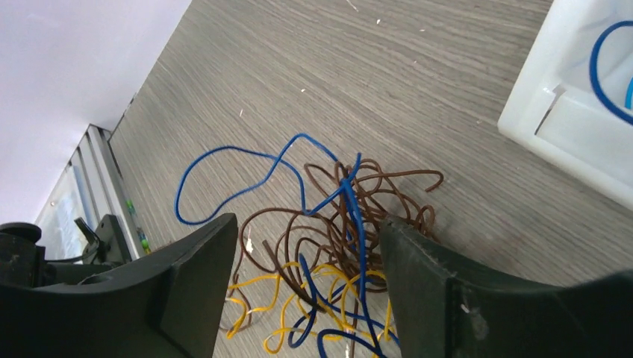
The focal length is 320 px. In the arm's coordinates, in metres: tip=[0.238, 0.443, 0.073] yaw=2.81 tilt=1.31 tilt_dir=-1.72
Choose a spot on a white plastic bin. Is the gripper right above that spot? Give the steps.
White plastic bin: pixel (557, 119)
Spot straight below the gripper: (349, 237)
Offset right in the picture ≈ 0.102 m
Offset up in the picture ≈ 0.026 m
Picture right, in the arm's axes = (cos(yaw), sin(yaw)) = (cos(2.81), sin(2.81)) = (-0.946, 0.326)
Picture up, in the arm's axes = (-sin(yaw), cos(yaw)) = (-0.326, -0.946)
Move = offset right × picture right + offset up × picture up = 0.102 × (-0.946, 0.326) + 0.026 × (-0.326, -0.946) = (-0.105, 0.009) m
Goal = tip + move = (0.238, 0.443) + (-0.105, 0.009) = (0.133, 0.452) m
Length of the move = √((-0.105)² + 0.009²) = 0.105 m
Lined up (within 0.02 m)? 0.105 ≥ 0.02, so no
